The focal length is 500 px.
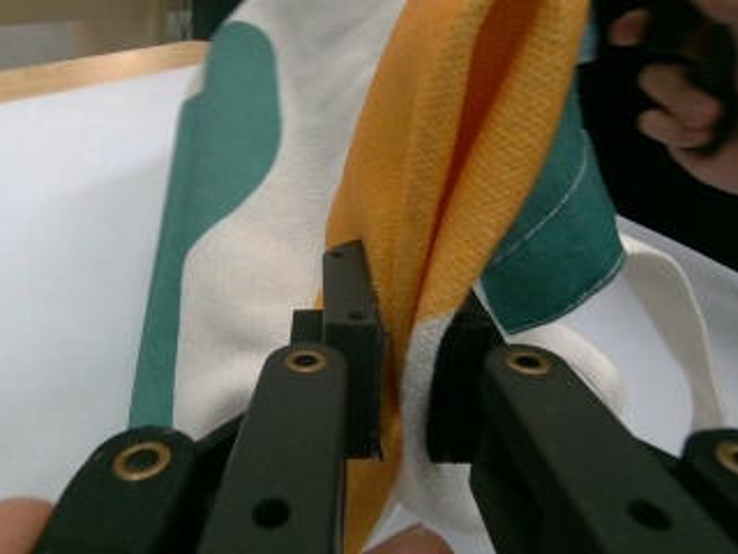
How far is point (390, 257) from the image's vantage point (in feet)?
0.312

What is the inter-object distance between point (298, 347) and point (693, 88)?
0.307m

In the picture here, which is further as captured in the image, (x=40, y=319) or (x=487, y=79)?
(x=40, y=319)

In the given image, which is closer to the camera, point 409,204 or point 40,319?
point 409,204

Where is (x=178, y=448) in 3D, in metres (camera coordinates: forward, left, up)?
(0.059, 0.023, -0.021)

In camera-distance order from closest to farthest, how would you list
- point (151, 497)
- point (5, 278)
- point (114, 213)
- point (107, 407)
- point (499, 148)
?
point (151, 497)
point (499, 148)
point (107, 407)
point (5, 278)
point (114, 213)

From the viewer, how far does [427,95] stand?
0.259ft

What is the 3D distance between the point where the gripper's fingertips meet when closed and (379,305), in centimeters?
2.0

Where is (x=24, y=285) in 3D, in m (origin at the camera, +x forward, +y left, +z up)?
(0.228, 0.165, -0.004)

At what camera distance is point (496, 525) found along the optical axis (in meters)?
0.075

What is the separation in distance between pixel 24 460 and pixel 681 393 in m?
0.312

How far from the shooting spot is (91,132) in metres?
0.337

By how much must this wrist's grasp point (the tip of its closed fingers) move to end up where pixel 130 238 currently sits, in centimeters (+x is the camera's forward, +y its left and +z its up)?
(15.7, 13.4, 2.3)

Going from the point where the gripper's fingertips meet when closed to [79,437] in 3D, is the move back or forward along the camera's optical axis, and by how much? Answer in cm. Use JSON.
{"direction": "forward", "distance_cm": 7.1}

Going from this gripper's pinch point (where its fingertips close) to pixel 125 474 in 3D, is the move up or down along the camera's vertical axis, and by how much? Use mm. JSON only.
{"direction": "down", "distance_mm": 21}

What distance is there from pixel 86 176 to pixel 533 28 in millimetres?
302

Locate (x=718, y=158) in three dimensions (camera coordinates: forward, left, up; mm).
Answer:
(296, -197, 67)

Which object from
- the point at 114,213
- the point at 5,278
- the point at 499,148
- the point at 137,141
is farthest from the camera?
the point at 137,141

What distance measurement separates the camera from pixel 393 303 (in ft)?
0.298

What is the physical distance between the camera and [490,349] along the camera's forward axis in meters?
0.083

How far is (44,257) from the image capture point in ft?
0.801

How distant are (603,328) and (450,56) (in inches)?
10.58

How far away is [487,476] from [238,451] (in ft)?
0.136

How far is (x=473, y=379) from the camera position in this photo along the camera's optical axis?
0.084 m

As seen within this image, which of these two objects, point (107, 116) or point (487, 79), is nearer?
point (487, 79)

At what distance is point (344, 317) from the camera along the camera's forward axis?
82mm

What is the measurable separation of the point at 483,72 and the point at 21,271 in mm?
245
